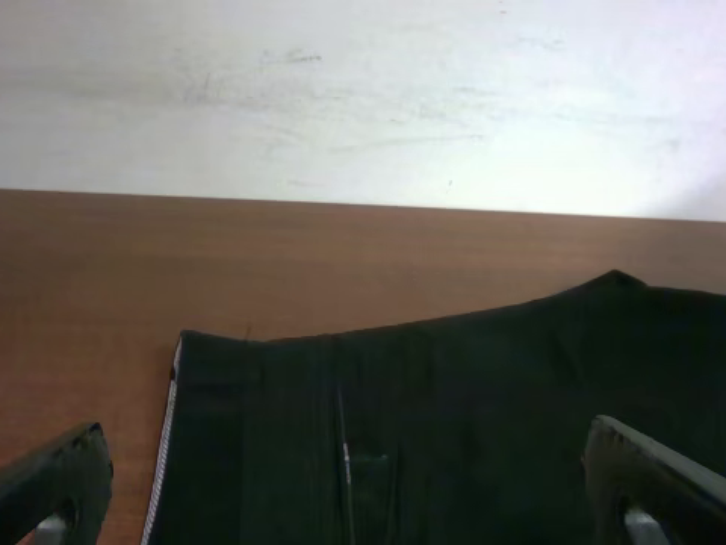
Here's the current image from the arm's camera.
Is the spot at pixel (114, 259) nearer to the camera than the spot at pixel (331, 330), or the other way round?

The spot at pixel (331, 330) is the nearer one.

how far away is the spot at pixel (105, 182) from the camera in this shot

Its depth is about 0.61 m.

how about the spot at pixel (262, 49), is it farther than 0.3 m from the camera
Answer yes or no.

Yes.

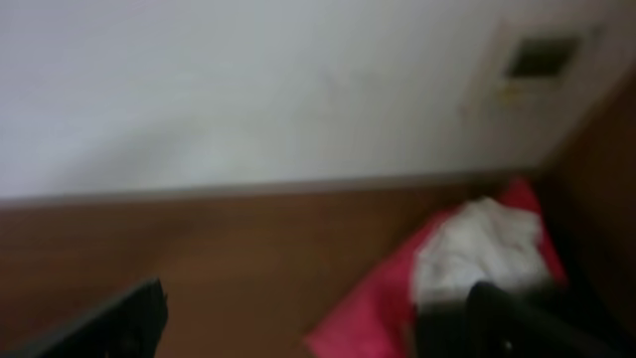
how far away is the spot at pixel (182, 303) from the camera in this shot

Its depth is about 0.39 m.

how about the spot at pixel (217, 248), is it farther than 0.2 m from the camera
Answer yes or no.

Yes.

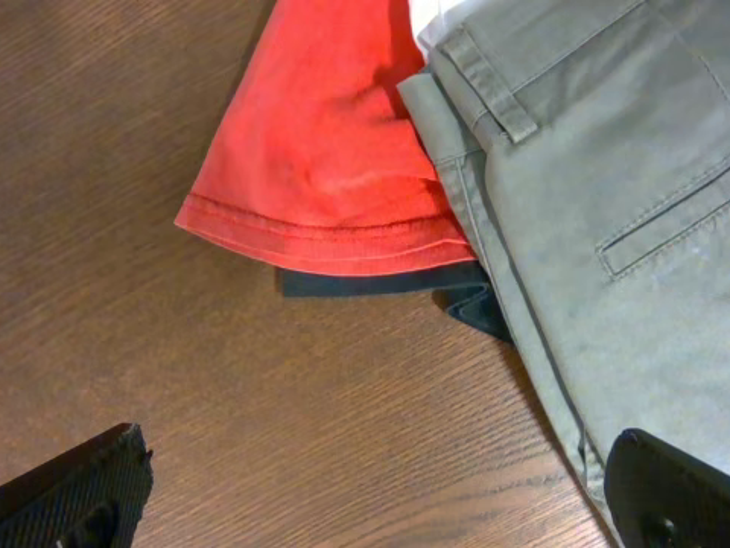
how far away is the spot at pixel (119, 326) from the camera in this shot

Its depth is about 0.23 m.

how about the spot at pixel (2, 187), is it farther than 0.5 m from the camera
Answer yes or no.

No.

